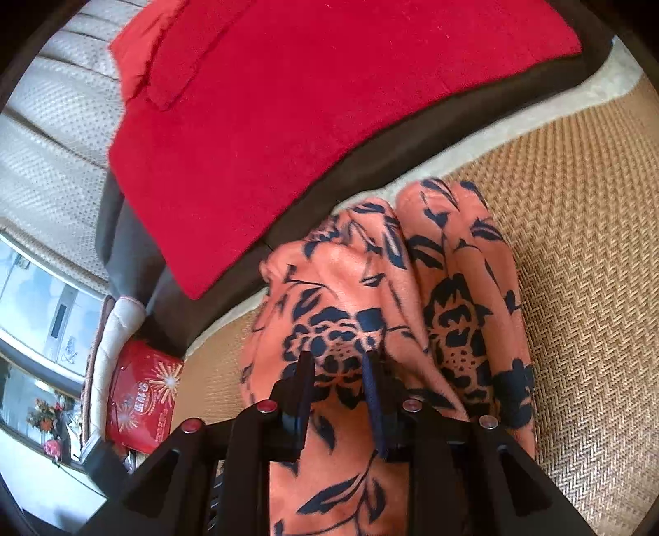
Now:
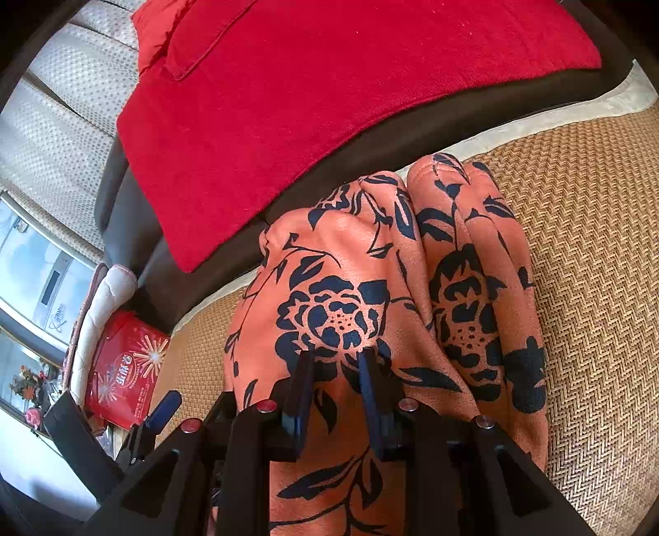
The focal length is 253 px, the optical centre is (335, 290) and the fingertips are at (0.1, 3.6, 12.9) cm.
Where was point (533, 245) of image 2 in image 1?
[522, 259]
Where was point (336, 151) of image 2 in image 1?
[327, 173]
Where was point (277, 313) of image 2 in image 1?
[282, 346]
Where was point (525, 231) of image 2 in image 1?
[515, 244]
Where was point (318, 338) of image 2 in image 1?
[319, 366]
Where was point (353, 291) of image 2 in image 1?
[350, 320]
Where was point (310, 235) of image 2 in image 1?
[307, 268]
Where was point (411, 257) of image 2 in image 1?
[403, 288]
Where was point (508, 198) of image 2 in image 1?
[497, 210]
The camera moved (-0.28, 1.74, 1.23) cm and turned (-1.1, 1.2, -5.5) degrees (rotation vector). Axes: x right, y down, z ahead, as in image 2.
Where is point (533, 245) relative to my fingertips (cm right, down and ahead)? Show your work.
Same point in image 1: (522, 259)
Lens distortion: too large to triangulate
Estimated depth: about 12.5 cm
Right of the camera: about 12.8 cm
Down from the camera: about -2.9 cm
From the fingertips = (right, down, depth) - fingertips = (12.8, -2.9, 12.5) - (0.1, 3.6, 12.9) = (12.7, -6.5, -0.4) cm
Is that point where the fingertips would close? no
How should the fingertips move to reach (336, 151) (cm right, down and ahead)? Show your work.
Same point in image 1: (327, 173)
Lens distortion: too large to triangulate
Estimated depth: about 29.1 cm
Right of the camera: about 0.1 cm
Down from the camera: about -17.7 cm
From the fingertips = (right, down, depth) - fingertips = (0.1, -17.7, 29.1) - (0.1, 3.6, 12.9) = (0.0, -21.3, 16.2) cm
Is that point where the fingertips would close? no
